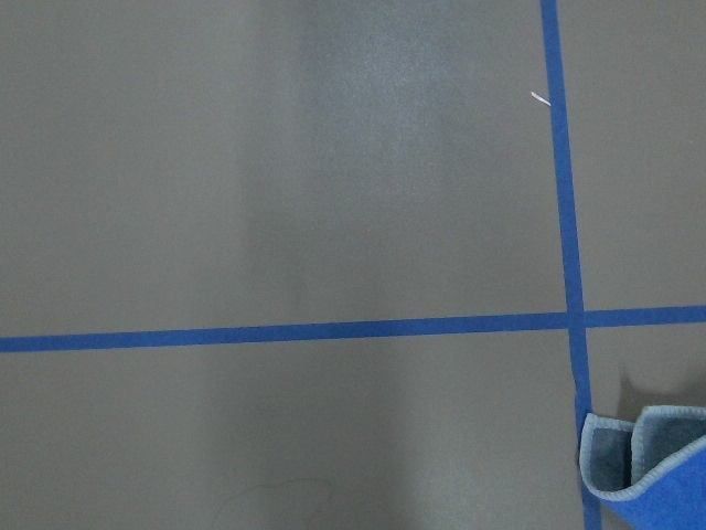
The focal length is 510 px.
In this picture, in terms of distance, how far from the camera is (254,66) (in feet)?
1.132

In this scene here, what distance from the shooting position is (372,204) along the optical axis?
329 mm

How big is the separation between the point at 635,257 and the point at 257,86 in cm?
26.5

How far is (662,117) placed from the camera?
0.318 metres

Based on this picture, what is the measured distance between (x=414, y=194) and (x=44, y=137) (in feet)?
0.847

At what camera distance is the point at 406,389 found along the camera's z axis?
0.314m

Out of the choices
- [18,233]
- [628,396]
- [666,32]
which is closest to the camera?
[628,396]

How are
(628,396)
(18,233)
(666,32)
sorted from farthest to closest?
1. (18,233)
2. (666,32)
3. (628,396)

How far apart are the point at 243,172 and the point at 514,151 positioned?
17.6 cm

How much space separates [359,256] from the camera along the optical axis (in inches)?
12.84

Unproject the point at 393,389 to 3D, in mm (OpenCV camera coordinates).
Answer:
(24, 78, 315)

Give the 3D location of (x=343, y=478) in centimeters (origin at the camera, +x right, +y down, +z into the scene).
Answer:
(-0.7, 13.2, 31.2)

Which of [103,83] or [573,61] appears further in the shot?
[103,83]

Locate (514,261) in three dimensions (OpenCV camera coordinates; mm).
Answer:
(99, -1, 316)

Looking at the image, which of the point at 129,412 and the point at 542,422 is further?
the point at 129,412

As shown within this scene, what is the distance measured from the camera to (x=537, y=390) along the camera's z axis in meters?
0.307

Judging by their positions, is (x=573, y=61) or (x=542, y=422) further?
(x=573, y=61)

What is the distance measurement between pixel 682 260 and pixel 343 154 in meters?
0.218

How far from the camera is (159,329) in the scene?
1.089 feet

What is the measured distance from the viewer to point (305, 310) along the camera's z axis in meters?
0.325

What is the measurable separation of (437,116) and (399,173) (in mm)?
45

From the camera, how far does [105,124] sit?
35.0 cm

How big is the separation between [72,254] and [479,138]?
28.0 centimetres
